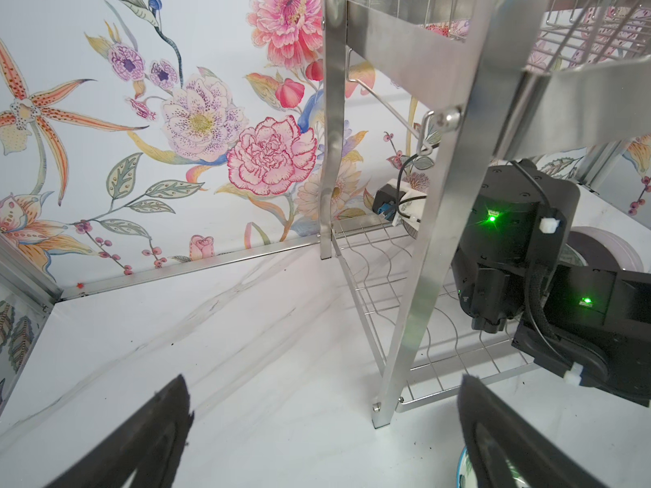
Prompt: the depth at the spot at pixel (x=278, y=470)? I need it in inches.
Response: 12.4 inches

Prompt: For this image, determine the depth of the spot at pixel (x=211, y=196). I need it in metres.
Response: 0.483 metres

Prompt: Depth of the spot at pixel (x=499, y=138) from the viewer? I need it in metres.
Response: 0.107 metres

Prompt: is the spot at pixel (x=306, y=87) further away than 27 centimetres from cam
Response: yep

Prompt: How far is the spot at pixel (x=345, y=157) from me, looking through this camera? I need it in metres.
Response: 0.509 metres

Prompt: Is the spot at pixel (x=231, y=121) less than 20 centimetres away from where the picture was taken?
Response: nope

